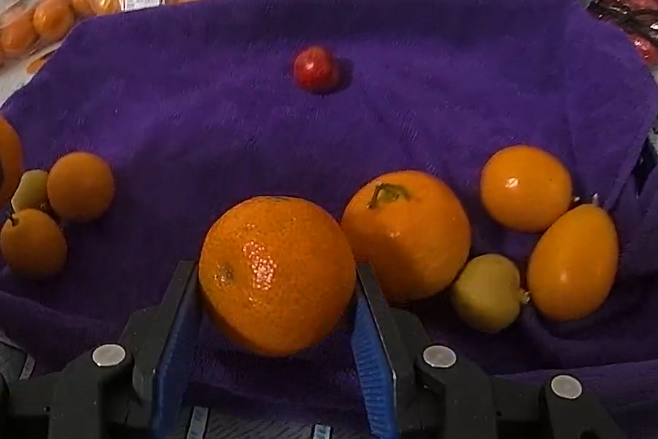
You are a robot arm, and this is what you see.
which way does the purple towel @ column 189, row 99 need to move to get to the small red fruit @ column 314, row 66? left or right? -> right
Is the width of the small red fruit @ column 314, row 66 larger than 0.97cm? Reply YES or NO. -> YES
